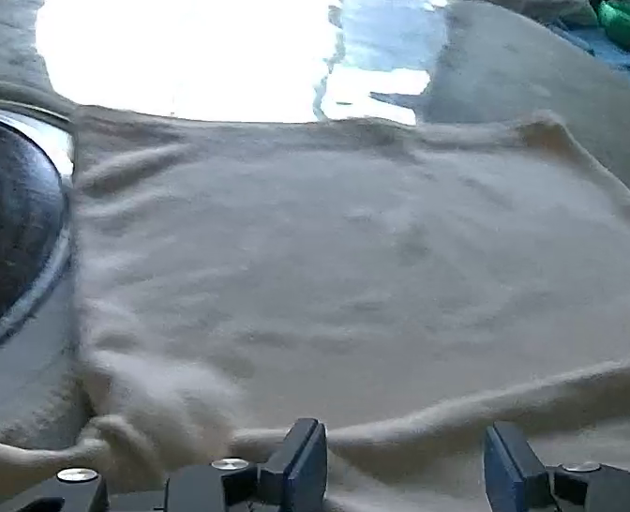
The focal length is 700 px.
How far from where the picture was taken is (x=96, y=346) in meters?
0.202

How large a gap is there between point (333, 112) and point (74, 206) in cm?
16.8

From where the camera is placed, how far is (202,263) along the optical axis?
24.9cm

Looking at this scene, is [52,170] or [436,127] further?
[436,127]

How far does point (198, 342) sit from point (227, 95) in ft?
0.664

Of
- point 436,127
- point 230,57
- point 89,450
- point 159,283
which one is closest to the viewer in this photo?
point 89,450

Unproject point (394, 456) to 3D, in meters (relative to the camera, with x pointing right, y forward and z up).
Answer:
(0.021, 0.187, -0.056)

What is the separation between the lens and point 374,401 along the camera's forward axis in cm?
20.7

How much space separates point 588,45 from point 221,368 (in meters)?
1.881

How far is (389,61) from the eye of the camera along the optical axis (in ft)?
1.546

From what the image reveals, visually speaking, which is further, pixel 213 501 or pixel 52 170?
pixel 52 170

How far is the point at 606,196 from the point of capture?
352 mm

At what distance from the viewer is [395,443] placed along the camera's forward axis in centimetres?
19.0

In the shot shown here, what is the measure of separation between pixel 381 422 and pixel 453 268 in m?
0.094

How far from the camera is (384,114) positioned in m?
0.388

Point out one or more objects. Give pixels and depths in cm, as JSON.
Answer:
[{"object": "cream garment", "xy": [367, 255], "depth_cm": 26.9}]

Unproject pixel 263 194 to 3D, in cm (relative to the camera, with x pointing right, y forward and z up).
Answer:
(-2.2, 29.3, 2.6)

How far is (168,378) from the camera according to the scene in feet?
0.632
